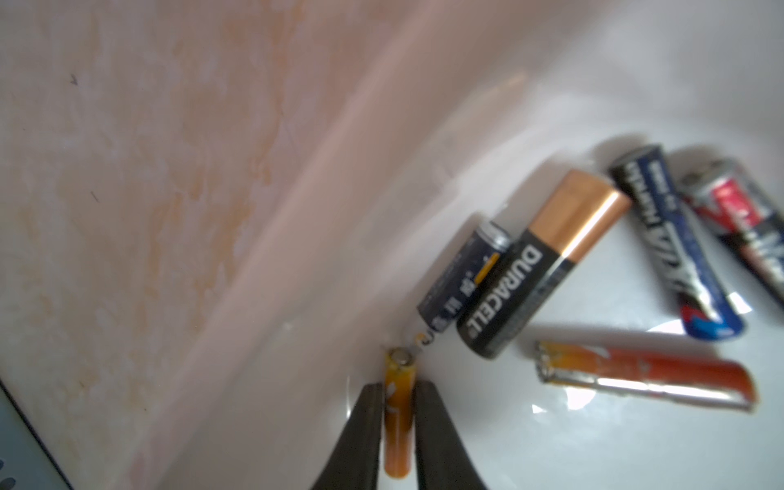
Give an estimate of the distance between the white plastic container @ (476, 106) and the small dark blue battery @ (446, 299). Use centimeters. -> 4.8 centimeters
